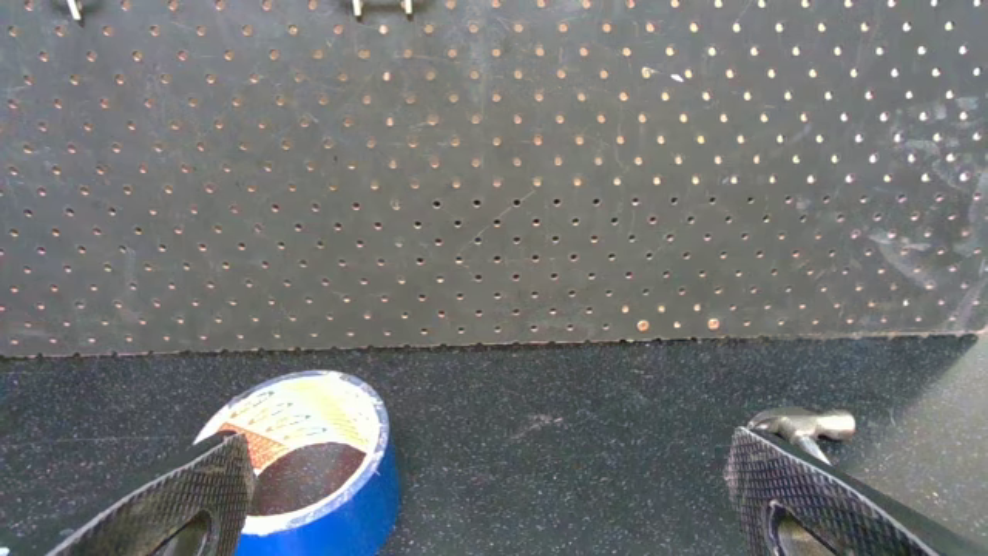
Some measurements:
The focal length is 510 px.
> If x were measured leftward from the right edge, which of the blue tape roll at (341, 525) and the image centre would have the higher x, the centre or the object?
the object
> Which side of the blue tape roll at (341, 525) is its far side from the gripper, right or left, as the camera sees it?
left
